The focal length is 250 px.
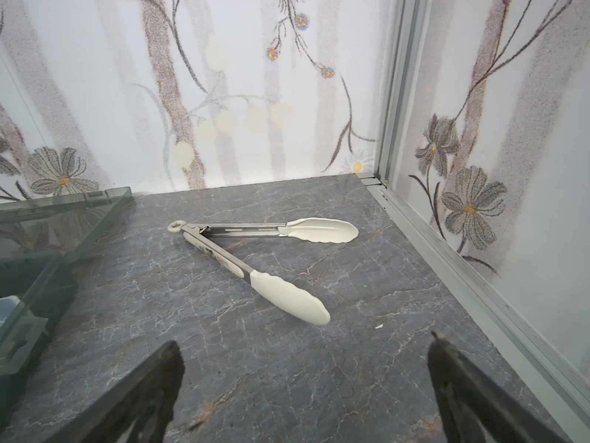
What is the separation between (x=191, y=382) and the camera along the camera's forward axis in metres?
0.21

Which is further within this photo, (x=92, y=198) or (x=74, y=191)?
(x=74, y=191)

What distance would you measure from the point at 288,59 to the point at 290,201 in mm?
228

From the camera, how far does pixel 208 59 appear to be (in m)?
0.40

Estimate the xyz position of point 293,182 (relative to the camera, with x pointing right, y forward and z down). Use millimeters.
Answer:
(-1, 471, -69)

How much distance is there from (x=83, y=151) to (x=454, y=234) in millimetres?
619

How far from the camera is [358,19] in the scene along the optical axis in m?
0.41

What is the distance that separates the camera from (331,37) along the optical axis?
16.34 inches

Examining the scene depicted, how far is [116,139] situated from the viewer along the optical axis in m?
0.43

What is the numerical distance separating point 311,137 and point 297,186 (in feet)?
0.35

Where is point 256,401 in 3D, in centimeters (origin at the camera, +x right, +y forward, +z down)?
(-2.9, 19.4, 12.7)

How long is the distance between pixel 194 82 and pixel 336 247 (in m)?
0.34

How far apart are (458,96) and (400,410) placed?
360 mm

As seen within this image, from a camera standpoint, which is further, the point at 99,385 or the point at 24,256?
the point at 24,256

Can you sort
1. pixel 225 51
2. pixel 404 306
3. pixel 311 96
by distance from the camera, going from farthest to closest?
pixel 311 96 → pixel 225 51 → pixel 404 306

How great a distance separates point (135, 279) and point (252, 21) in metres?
0.39

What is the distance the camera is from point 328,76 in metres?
0.44

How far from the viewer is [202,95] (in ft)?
1.39

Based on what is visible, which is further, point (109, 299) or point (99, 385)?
point (109, 299)

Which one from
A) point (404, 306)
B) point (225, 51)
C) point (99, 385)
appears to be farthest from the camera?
point (225, 51)

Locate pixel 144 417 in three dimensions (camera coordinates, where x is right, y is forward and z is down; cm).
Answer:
(-4.4, 7.8, 5.4)

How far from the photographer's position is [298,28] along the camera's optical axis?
40.1 centimetres

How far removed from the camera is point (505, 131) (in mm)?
276
